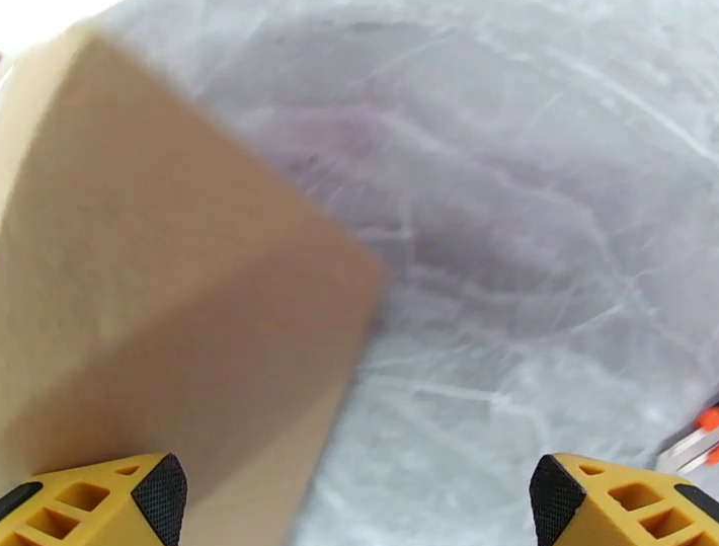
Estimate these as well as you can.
### Quick one: depth of the spot at pixel (337, 466)? A rough figure will do.
198 mm

### Quick one: depth of the spot at pixel (486, 348)? A rough figure will do.
193 mm

### Quick one: depth of the spot at pixel (607, 34)? A rough figure will do.
213 mm

### Quick one: depth of the spot at pixel (332, 199)? A rough figure will do.
234 mm

### Quick one: depth of the spot at pixel (132, 474)? A rough figure will do.
74 mm

### Quick one: depth of the spot at pixel (653, 276)? A rough figure will do.
177 mm

